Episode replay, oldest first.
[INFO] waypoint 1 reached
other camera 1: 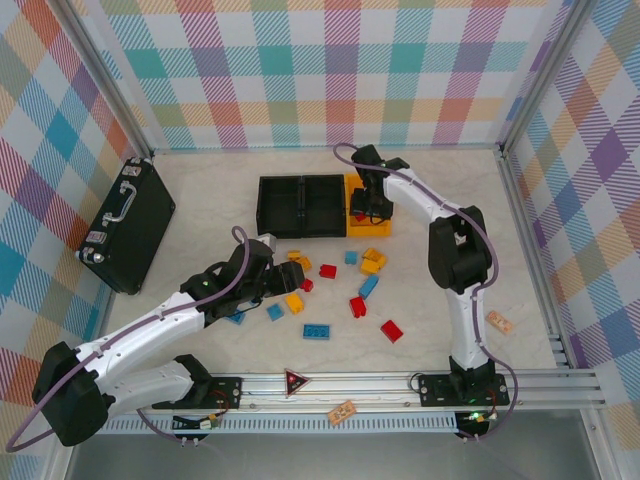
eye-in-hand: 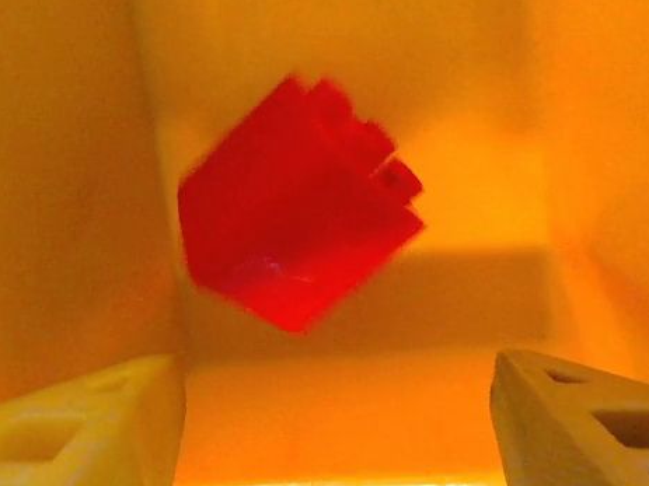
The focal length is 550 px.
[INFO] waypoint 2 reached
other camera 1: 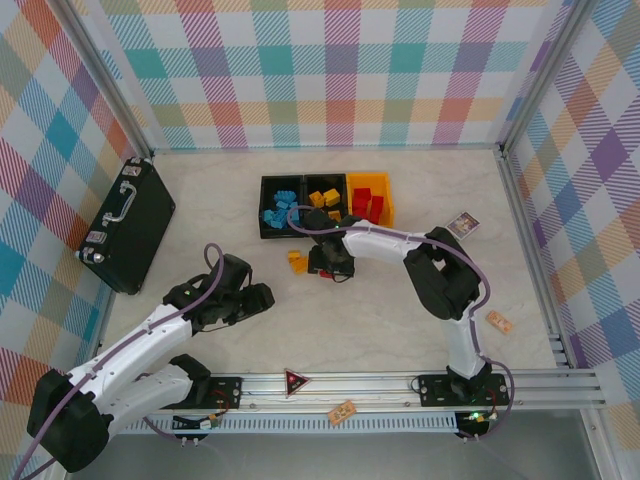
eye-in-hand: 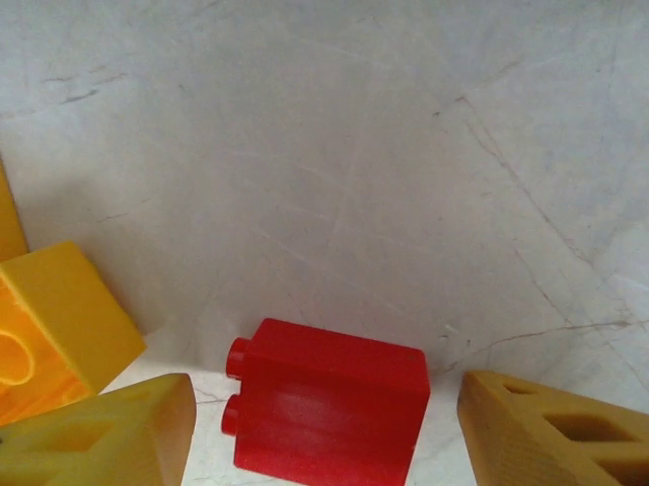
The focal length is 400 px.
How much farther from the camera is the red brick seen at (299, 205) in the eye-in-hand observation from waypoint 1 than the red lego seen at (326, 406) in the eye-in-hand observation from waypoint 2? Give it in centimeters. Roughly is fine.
3 cm
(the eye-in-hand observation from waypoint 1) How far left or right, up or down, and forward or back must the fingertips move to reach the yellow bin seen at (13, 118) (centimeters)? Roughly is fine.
Left 6 cm, up 4 cm, forward 2 cm
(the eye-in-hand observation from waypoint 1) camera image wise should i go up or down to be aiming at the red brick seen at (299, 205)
Up
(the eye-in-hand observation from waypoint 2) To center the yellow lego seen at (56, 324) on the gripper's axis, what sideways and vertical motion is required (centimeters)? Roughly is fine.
Left 5 cm, up 2 cm
